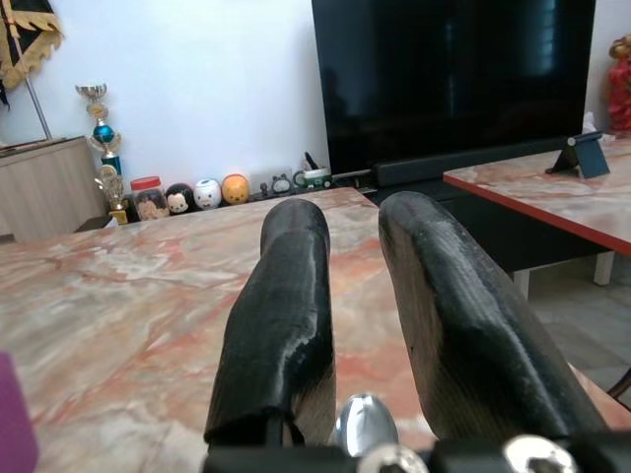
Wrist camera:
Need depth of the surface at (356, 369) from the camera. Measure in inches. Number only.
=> 13.4
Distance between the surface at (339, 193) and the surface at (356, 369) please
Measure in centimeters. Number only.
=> 60.2
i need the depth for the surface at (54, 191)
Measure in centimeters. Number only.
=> 115.7
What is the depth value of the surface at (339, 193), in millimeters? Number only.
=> 906
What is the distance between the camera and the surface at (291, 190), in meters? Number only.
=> 1.578
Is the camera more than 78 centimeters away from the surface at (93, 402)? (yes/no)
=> no
